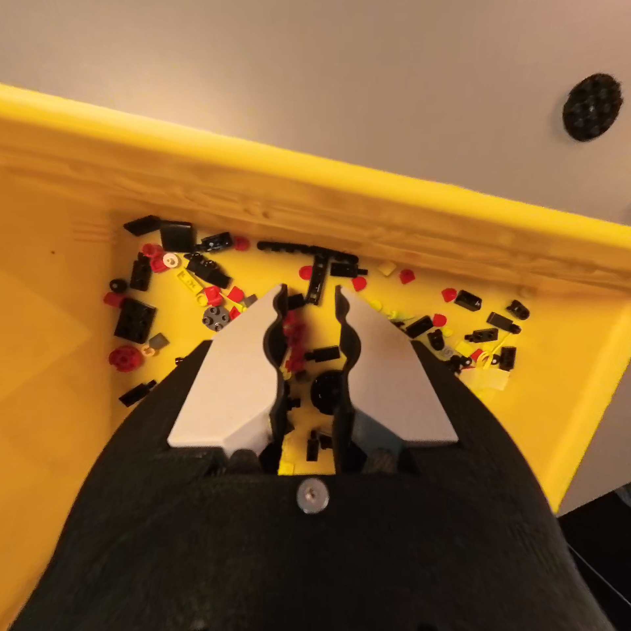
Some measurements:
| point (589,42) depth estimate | 145 millimeters |
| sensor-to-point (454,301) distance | 171 millimeters |
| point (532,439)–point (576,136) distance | 183 millimeters |
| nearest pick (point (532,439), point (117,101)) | Point (117,101) |
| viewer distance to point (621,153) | 161 millimeters |
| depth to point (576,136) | 154 millimeters |
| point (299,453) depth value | 190 millimeters |
